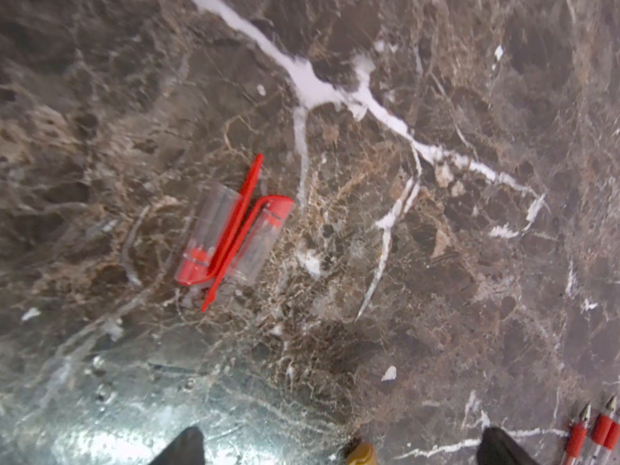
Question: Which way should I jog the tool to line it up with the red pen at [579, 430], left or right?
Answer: Right.

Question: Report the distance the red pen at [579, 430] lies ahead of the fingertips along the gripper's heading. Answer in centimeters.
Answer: Approx. 15.5 centimeters.

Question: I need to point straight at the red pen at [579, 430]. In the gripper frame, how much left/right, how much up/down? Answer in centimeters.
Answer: Right 23.2 centimeters / down 20.3 centimeters.

